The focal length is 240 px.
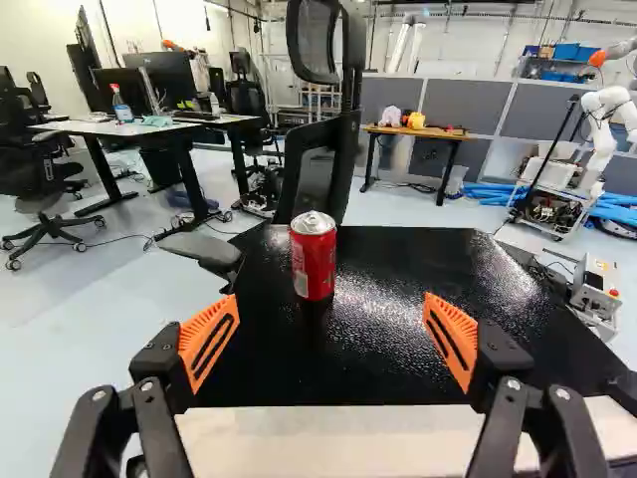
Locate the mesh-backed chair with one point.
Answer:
(324, 169)

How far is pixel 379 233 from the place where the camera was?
0.482m

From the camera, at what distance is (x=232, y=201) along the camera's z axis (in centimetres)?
252.0

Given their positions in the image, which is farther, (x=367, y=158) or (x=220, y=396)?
(x=367, y=158)

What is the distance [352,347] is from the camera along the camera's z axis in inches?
10.63

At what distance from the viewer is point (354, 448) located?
0.190 meters

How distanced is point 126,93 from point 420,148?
280.5cm

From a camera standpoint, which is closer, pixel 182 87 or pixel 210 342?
pixel 210 342

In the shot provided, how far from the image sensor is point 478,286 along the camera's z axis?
14.22 inches

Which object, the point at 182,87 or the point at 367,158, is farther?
the point at 367,158

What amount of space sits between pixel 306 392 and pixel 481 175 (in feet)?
10.879

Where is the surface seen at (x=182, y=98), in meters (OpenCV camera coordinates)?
(-1.146, -1.208, 1.838)

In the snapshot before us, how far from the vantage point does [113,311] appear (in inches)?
50.56

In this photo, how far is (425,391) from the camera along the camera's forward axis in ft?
0.759

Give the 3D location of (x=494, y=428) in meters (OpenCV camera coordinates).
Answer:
(0.063, 0.067, 0.089)

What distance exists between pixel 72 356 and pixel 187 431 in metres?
1.408

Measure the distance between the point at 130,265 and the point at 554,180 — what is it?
3.331 metres

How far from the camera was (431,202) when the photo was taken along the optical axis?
9.046 feet

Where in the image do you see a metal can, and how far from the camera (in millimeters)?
[314, 264], 280 millimeters
